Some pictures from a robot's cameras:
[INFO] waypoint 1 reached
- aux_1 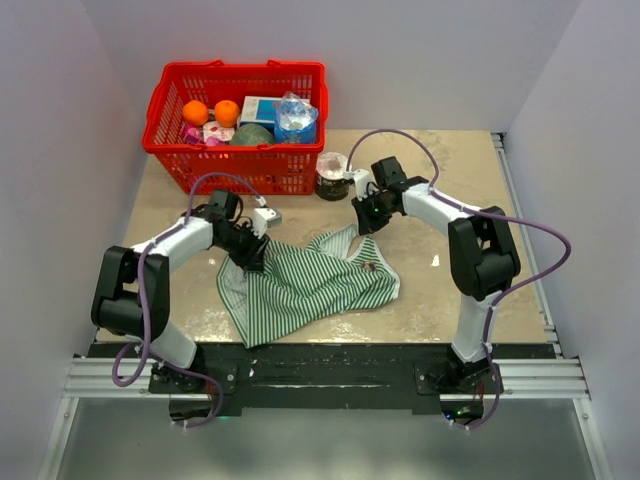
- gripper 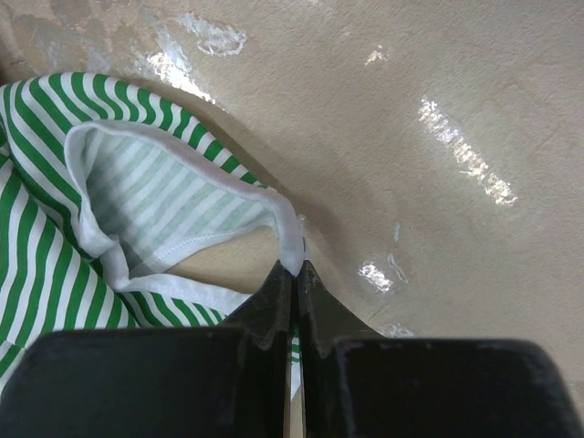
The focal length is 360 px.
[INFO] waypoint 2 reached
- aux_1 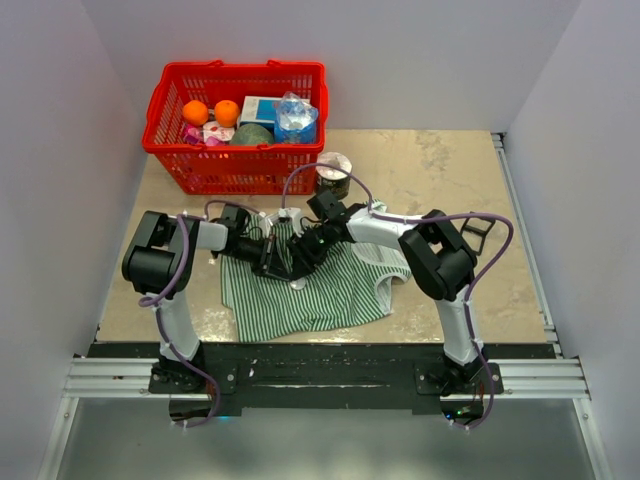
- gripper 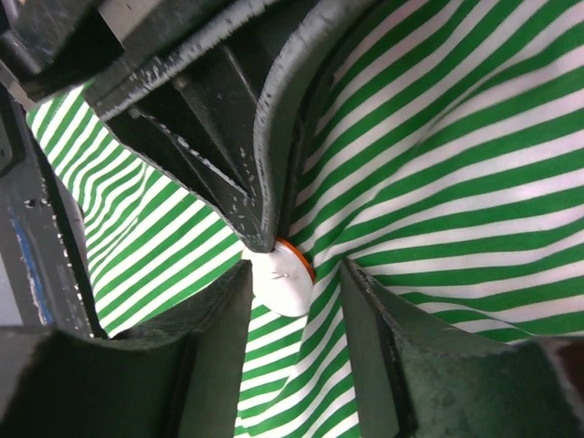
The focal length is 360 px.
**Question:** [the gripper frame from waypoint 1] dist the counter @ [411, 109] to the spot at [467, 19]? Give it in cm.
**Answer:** 4

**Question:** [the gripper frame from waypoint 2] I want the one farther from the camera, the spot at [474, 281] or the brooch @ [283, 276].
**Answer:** brooch @ [283, 276]

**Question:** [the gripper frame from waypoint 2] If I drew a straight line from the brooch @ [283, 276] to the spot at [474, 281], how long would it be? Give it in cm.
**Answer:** 8

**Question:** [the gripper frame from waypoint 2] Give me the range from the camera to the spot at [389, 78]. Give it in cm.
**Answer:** 12

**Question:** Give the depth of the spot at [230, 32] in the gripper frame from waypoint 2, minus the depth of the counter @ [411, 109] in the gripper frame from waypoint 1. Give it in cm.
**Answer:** -8

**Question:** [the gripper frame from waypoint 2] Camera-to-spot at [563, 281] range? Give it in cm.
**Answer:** 10

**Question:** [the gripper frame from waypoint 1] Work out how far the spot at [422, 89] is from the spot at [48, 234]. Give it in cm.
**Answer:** 18

